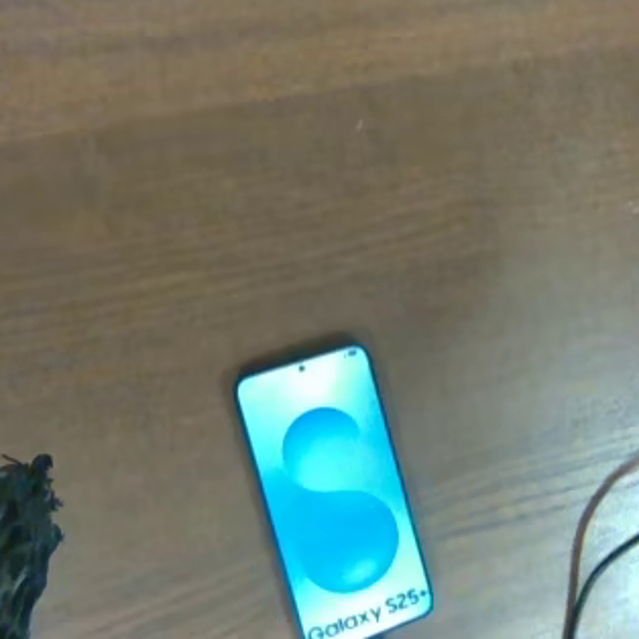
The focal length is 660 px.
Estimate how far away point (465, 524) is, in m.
0.380
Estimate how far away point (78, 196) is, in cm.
33.3
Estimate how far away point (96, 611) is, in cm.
32.9
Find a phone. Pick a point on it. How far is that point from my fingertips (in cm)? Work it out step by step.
Where the fingertips would meet: pixel (363, 508), depth ≈ 9.5 cm
Phone: pixel (308, 401), depth ≈ 35.0 cm
Ahead = object depth - fingertip depth = 35.0 - 9.5 = 25.5 cm
Right of the fingertips ≈ -3.1 cm
Down from the fingertips ≈ 3.4 cm
Total distance = √(ahead² + right² + down²) = √(25.5² + (-3.1)² + 3.4²) = 25.9 cm
